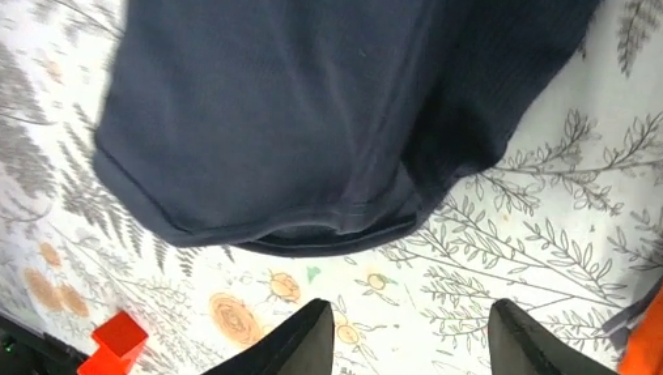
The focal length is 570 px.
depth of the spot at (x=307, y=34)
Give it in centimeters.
18.8 cm.

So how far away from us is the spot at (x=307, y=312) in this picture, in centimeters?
13.0 cm.

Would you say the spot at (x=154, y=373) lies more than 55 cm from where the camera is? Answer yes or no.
No.

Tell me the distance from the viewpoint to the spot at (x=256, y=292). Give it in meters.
0.297 m.

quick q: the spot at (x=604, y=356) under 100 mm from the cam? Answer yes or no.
No.

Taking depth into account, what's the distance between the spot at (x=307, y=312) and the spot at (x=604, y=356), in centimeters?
12.4 cm.

